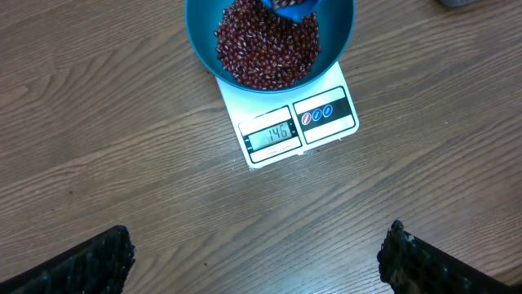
Fingertips to the white kitchen scale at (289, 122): how far, in inches?
10 inches

Find the left/right offset of the teal bowl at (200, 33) relative to the tips of the gripper. Use inches.
3 inches left

Does the TCP fall short of the teal bowl after 4.5 inches along its heading?
yes

Does the end effector need a leftward or rightward shift to align with the display at (276, 134)?
right

